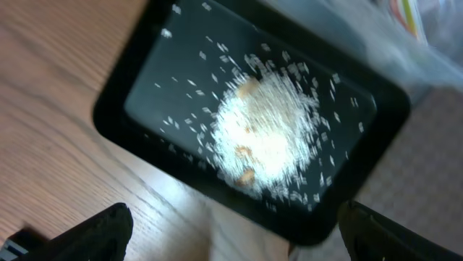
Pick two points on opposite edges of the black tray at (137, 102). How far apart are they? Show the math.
Physical size ≈ 26.8 cm
Edges: (129, 40), (367, 175)
Apparent size = √((367 - 129)² + (175 - 40)²) = 274 px
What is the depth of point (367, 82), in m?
0.240
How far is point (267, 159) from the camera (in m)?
0.265
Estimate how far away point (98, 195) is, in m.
0.283
